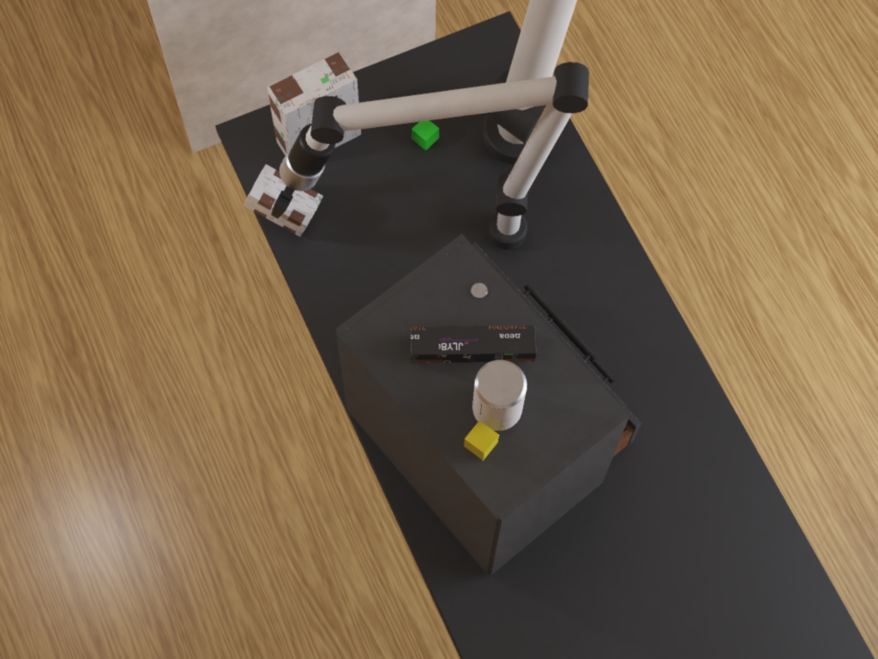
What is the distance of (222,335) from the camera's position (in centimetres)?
339.9

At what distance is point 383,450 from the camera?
255.6 cm

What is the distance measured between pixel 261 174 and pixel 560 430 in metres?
0.773

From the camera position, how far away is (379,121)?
7.677 feet

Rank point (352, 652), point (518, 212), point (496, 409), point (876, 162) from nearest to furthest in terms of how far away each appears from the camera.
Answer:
point (496, 409)
point (518, 212)
point (352, 652)
point (876, 162)

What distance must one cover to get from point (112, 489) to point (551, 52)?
55.93 inches

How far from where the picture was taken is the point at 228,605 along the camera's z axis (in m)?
3.169

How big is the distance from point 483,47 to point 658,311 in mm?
630

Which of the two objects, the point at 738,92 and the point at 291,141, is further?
the point at 738,92

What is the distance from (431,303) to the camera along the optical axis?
2.287 metres

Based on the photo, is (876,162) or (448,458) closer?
(448,458)

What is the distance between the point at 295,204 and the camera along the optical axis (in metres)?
2.638

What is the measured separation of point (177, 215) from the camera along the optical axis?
3.510 metres

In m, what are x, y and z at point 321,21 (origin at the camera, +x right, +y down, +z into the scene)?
(-0.261, -0.687, 3.319)

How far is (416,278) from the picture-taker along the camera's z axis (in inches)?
90.65

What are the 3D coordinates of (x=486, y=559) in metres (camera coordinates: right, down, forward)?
(0.077, 0.374, 2.422)

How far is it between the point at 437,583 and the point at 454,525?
0.108 m

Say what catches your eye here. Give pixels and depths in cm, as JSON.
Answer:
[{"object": "block", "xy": [481, 440], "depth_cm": 216.8}, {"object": "box", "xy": [472, 344], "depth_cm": 222.4}]
